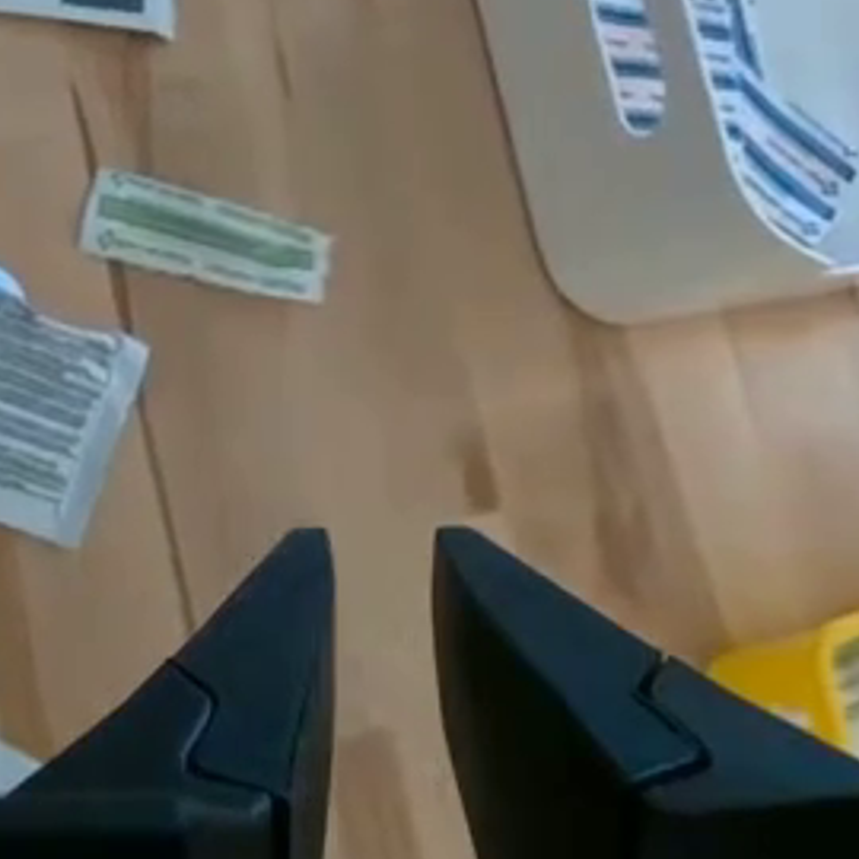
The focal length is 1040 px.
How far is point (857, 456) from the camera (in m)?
0.311
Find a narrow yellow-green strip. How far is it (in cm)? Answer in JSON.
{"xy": [208, 230], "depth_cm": 25.5}
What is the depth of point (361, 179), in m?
0.273
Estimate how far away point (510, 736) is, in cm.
8.0
